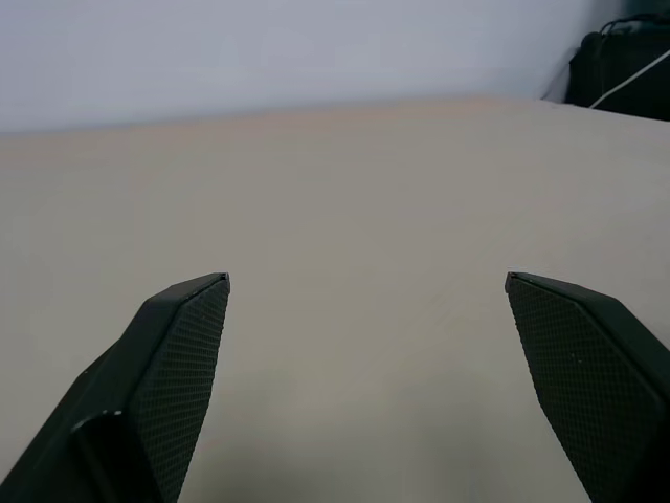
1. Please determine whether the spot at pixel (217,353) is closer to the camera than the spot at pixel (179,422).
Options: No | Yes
No
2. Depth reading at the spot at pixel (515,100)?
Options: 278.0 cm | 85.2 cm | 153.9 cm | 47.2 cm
85.2 cm
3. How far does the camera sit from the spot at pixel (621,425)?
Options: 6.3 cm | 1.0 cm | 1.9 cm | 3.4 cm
6.3 cm
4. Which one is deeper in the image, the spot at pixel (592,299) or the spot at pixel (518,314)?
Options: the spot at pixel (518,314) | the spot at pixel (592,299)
the spot at pixel (518,314)
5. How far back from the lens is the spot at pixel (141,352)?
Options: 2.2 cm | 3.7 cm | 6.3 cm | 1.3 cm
6.3 cm
